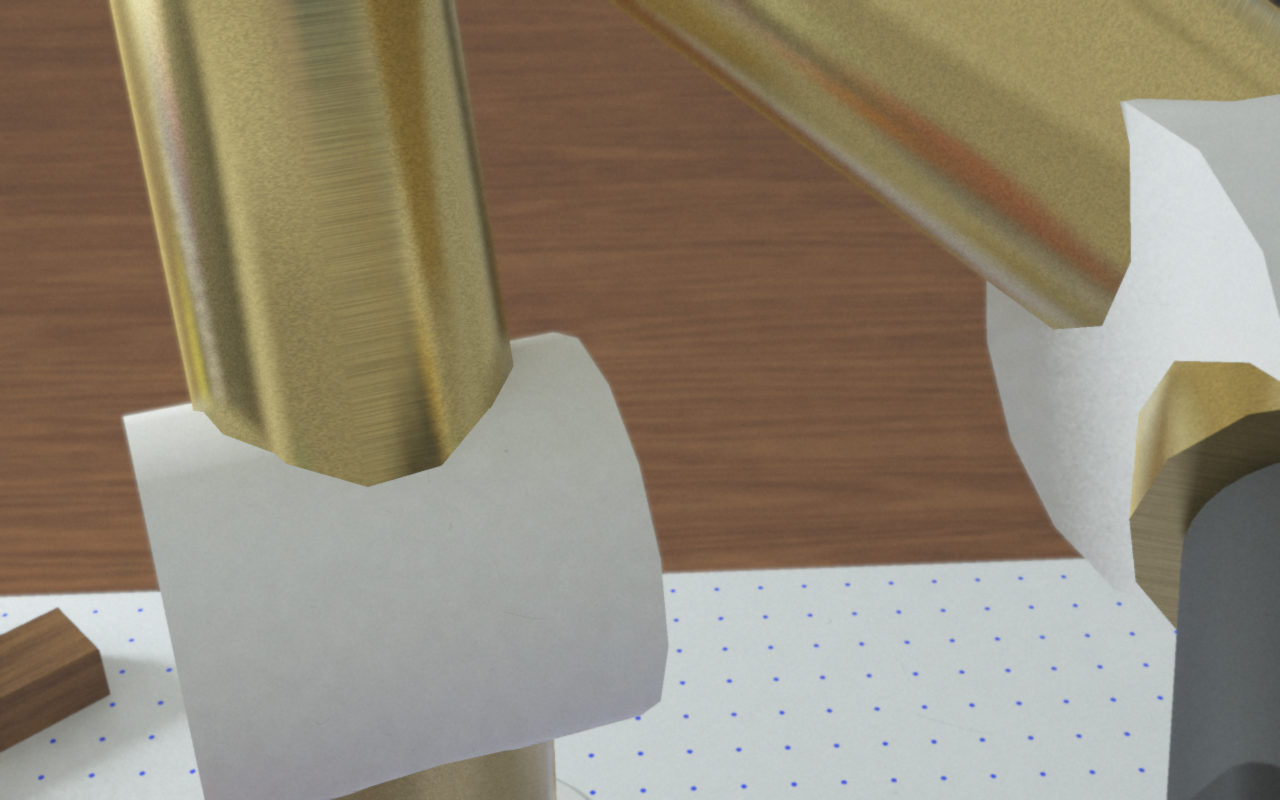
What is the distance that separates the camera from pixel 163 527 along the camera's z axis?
14.70 inches

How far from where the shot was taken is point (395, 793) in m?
0.421

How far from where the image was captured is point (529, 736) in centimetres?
41.4

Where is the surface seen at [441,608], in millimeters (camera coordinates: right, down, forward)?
(-45, 48, 383)

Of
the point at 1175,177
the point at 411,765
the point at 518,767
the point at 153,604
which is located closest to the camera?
the point at 1175,177

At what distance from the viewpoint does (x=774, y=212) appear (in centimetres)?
253.5

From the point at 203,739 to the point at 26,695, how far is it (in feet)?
0.870

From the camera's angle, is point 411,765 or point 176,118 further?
point 411,765

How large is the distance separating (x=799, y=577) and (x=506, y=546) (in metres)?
0.317

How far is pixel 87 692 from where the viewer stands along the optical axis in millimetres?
624

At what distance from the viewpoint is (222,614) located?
0.370 meters

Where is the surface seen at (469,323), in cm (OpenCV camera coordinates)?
(-4.0, -1.8, 39.7)

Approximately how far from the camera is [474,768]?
426mm

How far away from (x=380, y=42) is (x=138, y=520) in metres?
1.640

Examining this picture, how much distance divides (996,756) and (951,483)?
54.53 inches

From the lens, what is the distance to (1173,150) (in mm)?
308

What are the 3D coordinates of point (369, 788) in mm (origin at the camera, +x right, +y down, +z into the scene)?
(-67, 97, 419)

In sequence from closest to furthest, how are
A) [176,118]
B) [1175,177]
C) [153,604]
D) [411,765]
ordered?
[1175,177] < [176,118] < [411,765] < [153,604]

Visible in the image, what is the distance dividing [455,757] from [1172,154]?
22.0cm

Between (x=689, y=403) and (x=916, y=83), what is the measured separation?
1781 millimetres

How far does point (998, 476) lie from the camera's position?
6.499ft

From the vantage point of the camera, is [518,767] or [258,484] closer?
[258,484]
